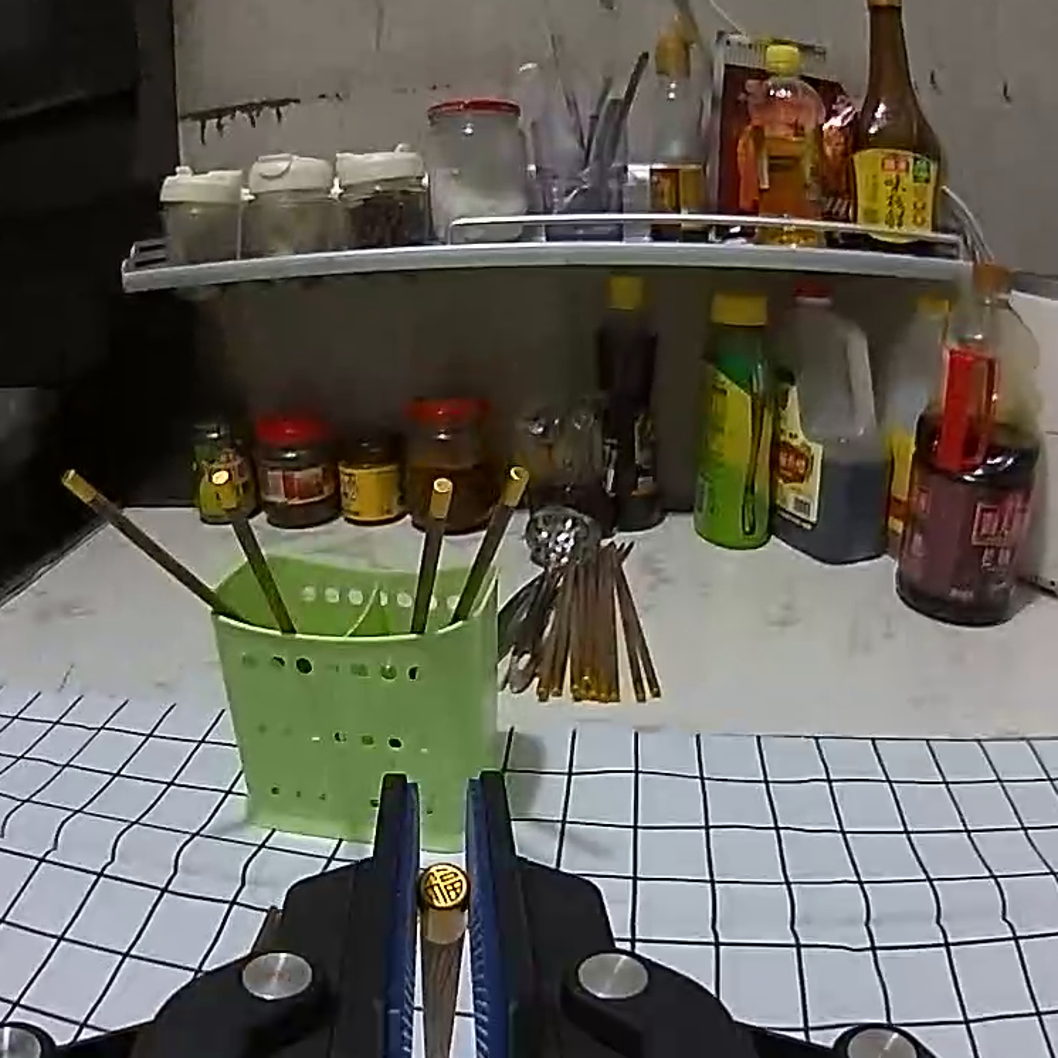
Question: What's the actual width across the green holder at 358,714?
Answer: Roughly 0.142 m

Question: What's the camera depth reading for the green holder at 358,714?
Answer: Roughly 0.435 m

